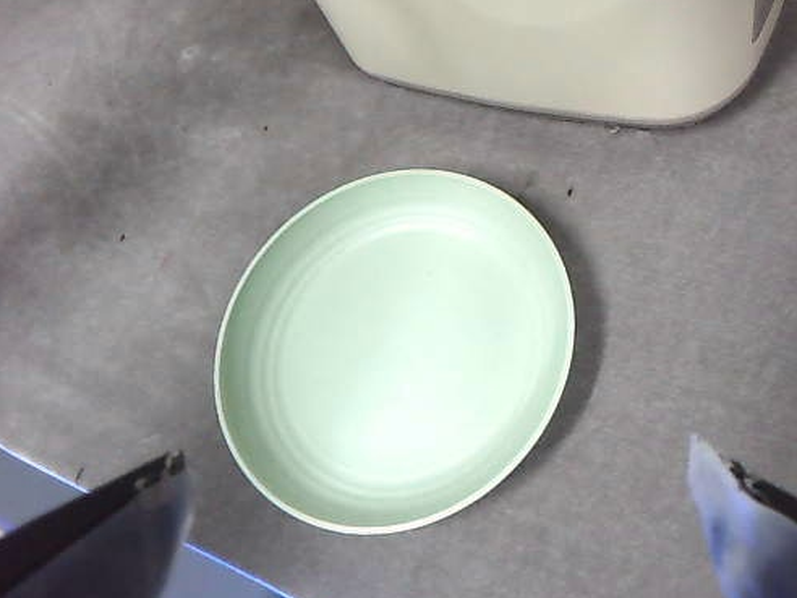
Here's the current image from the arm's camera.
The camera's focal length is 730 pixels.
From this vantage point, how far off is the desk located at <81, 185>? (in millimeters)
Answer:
About 514 mm.
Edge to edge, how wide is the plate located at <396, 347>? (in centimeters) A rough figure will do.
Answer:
About 20 cm.
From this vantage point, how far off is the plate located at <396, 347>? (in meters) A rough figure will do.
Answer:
About 0.39 m.
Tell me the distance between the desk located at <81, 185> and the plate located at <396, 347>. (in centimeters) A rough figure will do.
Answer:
About 28 cm.
